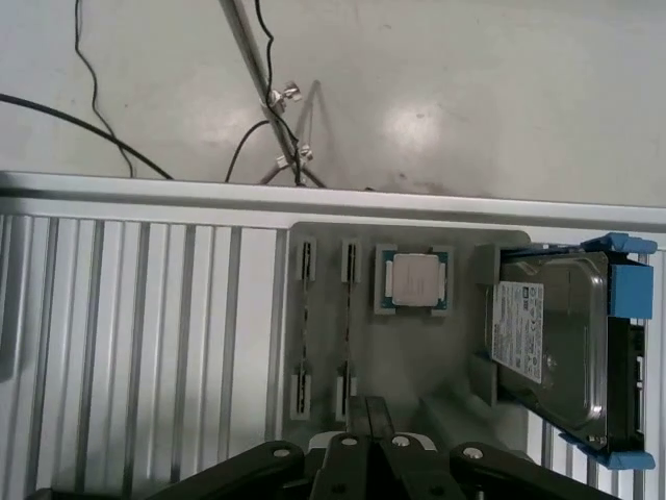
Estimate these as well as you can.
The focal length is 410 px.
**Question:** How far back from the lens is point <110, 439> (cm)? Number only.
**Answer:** 34.9

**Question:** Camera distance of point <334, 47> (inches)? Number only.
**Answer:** 49.2

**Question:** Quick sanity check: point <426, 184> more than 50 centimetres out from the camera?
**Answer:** yes

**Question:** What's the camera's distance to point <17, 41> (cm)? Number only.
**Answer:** 123.3

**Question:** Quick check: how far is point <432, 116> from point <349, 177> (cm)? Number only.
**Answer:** 31.9

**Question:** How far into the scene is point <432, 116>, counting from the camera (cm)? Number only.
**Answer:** 124.1

